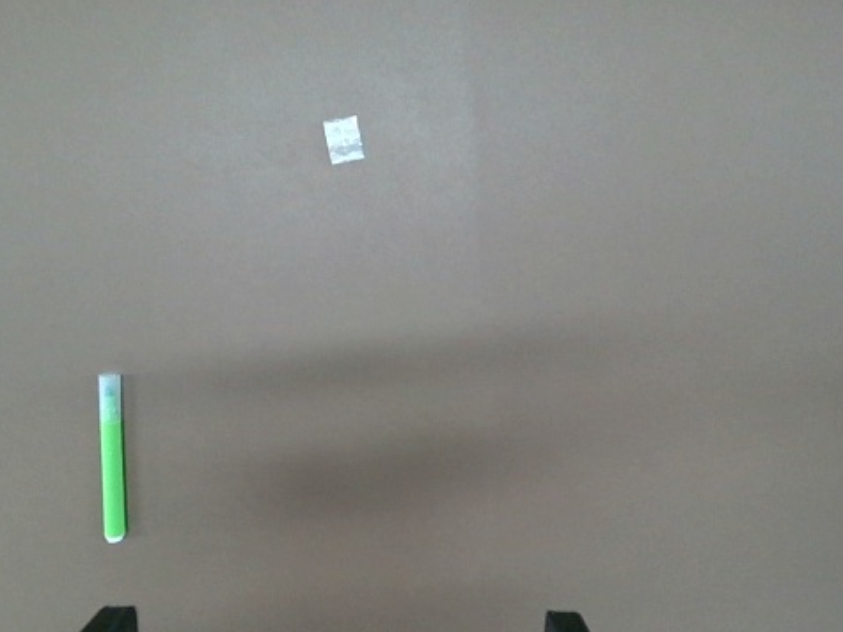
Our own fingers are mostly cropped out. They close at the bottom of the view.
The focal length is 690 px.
Operator check: the small pale scrap left or right of TCP?

left

Homework: given the wrist camera view, must the robot's hand move up or down to point directly at the small pale scrap?

up

In gripper-forward terms, how far away is the small pale scrap from the tips? A rough figure will do. Don't use digits.

thirty-four centimetres

